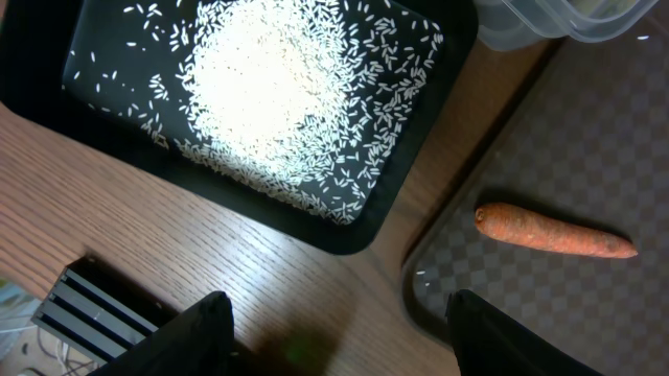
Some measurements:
Check whether the orange carrot measures more than 1.9 inches from side to side. Yes or no? No.
The orange carrot — depth? (in inches) Round it. 9 inches.
